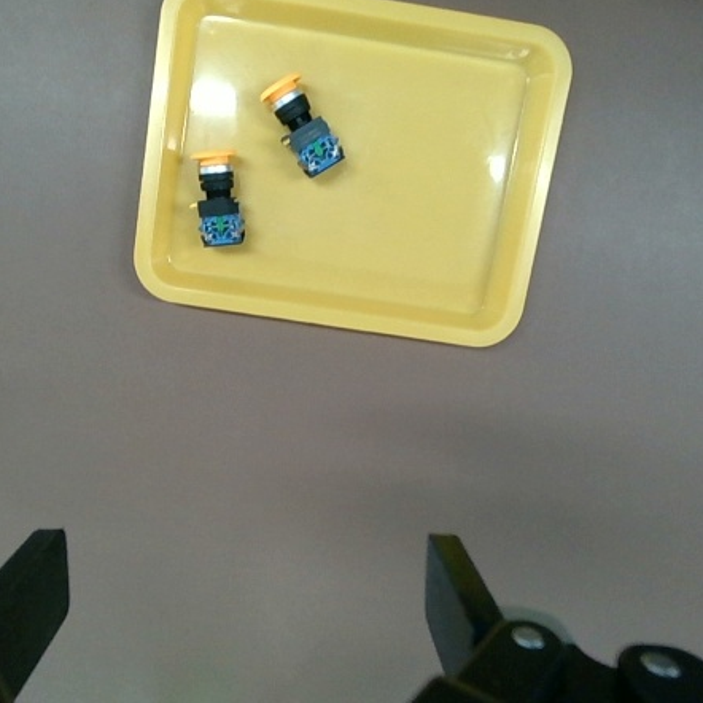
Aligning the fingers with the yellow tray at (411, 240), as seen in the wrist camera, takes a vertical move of 0.088 m up.
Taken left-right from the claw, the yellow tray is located 0.118 m to the right.
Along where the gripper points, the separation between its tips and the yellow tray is 0.390 m.
